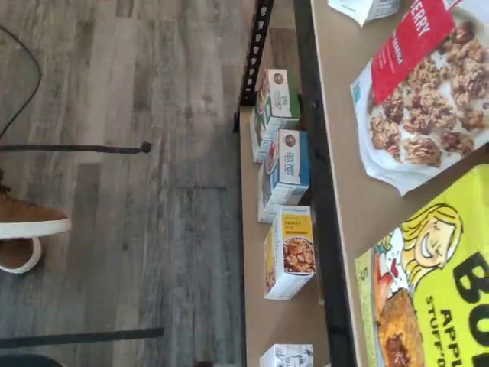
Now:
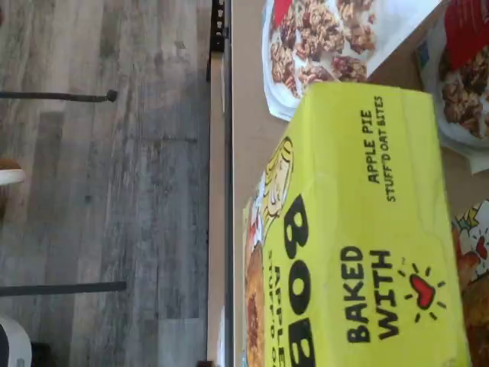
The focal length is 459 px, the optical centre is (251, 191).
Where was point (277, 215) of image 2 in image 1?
[439, 267]
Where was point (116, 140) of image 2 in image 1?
[150, 189]
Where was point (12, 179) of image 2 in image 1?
[60, 229]
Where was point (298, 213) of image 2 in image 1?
[478, 267]
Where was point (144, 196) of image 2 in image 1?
[178, 243]
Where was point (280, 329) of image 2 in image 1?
[457, 361]
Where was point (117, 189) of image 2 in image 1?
[152, 236]
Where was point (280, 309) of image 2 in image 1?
[454, 344]
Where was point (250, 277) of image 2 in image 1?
[389, 320]
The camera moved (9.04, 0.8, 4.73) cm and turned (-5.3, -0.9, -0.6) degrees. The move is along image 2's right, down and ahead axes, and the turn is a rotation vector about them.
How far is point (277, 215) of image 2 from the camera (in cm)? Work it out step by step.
In image 1: (439, 267)
Lens distortion: small
Corrected for the turn = (439, 267) rotated by (5.3, 0.9, 0.6) degrees = (445, 226)
Shift in x = 445 - 277 = 168 px
Pixels from centre = 445 - 251 = 194 px
Depth = (focal length * move right - pixels from centre * move ahead) / shift = (459 * 9.04 - 194 * 4.73) / 168 = (4149.36 - 917.62) / 168 = 3231.74 / 168 = 19.2 cm
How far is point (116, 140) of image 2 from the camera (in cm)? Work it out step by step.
In image 1: (150, 189)
Lens distortion: small
Corrected for the turn = (150, 189) rotated by (5.3, 0.9, 0.6) degrees = (157, 145)
Shift in x = 157 - 116 = 41 px
Pixels from centre = 157 - 251 = -94 px
Depth = (focal length * move right - pixels from centre * move ahead) / shift = (459 * 9.04 - (-94) * 4.73) / 41 = (4149.36 - (-444.62)) / 41 = 4593.98 / 41 = 112.0 cm
